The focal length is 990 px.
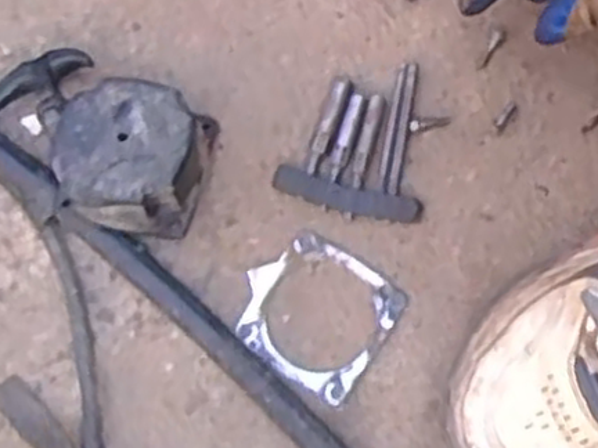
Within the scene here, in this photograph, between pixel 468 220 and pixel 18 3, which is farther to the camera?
pixel 18 3

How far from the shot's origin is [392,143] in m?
0.601

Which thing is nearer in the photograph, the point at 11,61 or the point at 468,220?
the point at 468,220

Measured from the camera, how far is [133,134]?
58.3cm

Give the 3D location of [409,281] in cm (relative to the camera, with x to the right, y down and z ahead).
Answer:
(6.7, 3.5, 59.8)

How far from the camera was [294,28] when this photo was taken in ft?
2.052

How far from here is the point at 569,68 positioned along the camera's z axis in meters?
0.597

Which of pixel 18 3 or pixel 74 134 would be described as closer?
pixel 74 134

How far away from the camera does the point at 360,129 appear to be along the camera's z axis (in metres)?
0.603

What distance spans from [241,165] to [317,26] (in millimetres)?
100

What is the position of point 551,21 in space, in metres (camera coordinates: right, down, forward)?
(0.143, -0.115, 0.545)

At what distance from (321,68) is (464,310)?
175 mm

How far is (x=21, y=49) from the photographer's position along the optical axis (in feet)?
2.168

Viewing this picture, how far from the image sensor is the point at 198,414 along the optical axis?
2.010 ft

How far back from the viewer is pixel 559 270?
554mm

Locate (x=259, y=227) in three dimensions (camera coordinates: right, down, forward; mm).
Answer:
(-24, 2, 616)

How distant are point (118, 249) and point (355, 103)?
0.168 m

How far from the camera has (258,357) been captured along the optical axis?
1.973ft

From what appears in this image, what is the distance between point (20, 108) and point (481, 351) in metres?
0.329

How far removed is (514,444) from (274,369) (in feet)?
0.497

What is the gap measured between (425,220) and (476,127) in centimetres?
6.5
